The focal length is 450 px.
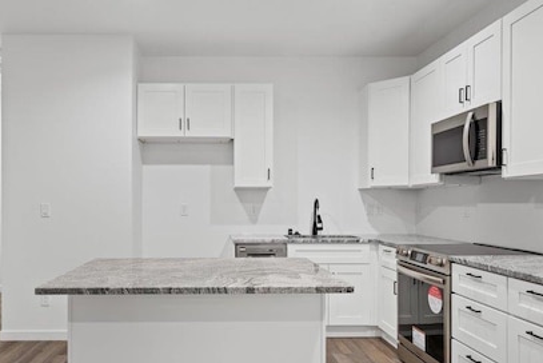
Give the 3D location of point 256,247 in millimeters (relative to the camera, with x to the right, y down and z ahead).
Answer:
(-142, 602, 4052)

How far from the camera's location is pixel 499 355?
7.99 ft

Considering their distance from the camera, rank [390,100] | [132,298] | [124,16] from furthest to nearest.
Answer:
[390,100], [124,16], [132,298]

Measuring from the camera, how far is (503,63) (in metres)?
2.91

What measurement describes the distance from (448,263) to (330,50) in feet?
8.28

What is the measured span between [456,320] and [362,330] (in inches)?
59.7

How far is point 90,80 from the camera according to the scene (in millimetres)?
3922

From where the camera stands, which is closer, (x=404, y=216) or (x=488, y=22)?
(x=488, y=22)

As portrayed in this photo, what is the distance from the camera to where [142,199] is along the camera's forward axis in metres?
4.47

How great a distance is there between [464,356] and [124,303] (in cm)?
203

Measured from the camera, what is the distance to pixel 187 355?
2.00m

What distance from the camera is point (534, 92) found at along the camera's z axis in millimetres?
2638

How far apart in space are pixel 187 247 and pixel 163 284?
2734 millimetres

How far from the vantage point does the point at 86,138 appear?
3.89 metres

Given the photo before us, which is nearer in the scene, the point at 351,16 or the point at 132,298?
the point at 132,298

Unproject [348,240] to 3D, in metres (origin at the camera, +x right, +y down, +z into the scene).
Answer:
(0.68, 0.54, 4.11)

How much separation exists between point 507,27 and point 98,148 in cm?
316

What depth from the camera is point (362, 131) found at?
4.70 m

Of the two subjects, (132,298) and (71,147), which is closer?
(132,298)

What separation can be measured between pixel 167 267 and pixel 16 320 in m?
2.38

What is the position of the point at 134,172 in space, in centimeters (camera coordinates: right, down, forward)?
(-126, -8, 401)

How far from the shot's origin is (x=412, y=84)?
13.8 ft

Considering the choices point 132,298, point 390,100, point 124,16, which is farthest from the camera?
point 390,100
